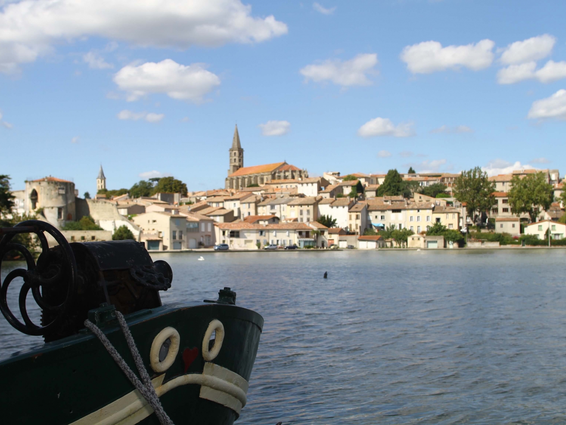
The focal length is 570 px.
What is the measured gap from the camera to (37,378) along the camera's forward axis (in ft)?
13.5

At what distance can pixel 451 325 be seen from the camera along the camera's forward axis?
18.1 meters

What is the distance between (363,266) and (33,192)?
157 ft

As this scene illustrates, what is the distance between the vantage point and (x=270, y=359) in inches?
514

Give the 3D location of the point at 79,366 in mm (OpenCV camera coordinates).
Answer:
(-1540, 1160, 4301)

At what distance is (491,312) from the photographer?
69.5 feet

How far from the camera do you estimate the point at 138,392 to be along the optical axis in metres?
4.69

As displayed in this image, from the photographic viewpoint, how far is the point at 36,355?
4051 millimetres

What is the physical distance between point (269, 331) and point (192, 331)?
1186 centimetres

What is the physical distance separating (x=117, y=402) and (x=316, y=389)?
6.68 m

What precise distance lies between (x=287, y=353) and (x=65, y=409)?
9.88 meters

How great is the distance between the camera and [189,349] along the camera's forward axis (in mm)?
5072

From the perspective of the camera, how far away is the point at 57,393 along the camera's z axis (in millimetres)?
4213

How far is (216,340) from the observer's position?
17.9ft

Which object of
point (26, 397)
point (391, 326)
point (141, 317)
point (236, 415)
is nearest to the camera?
point (26, 397)

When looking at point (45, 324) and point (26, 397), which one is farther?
point (45, 324)

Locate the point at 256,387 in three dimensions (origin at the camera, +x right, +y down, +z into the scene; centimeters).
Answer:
(-50, 329, 1075)

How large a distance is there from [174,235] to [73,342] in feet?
245

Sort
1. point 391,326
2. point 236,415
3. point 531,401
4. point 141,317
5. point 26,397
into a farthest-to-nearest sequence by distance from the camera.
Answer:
point 391,326
point 531,401
point 236,415
point 141,317
point 26,397

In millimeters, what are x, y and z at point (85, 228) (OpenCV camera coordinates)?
(-25142, 2006, 72376)

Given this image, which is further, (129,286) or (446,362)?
(446,362)

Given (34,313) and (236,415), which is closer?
(236,415)

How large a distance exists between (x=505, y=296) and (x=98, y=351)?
25.4 meters
